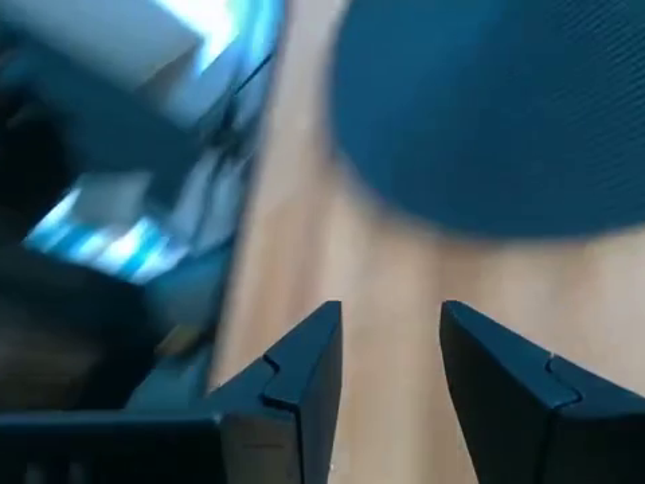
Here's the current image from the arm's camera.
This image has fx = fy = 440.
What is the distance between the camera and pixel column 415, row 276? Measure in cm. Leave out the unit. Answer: 25.3
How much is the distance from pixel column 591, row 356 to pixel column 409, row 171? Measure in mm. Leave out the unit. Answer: 152
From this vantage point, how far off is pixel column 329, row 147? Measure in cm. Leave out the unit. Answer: 34.8
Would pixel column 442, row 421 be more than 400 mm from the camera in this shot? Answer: No
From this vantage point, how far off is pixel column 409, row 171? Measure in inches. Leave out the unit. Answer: 11.0
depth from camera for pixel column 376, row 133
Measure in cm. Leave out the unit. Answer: 31.3
